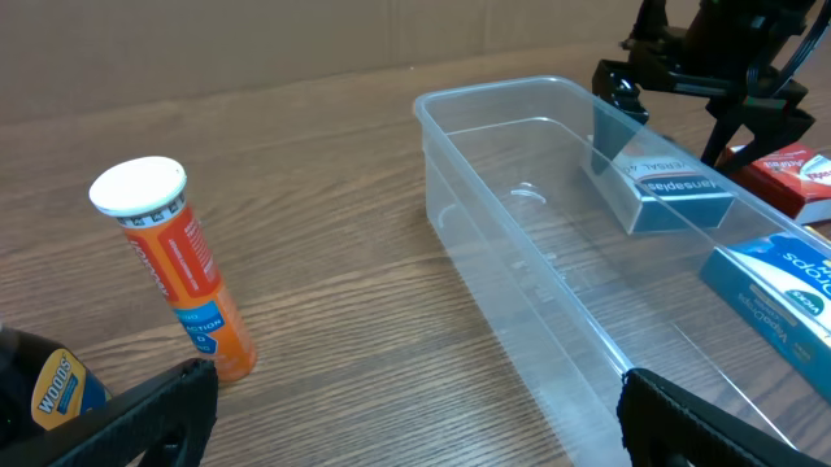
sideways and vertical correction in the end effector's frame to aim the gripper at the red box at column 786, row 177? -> 31.2 centimeters right, then 3.9 centimeters down.
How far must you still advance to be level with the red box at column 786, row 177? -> ~26.8 centimeters.
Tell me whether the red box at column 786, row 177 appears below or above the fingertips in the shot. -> Above.
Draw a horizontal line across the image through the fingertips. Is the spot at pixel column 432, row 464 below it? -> Yes.
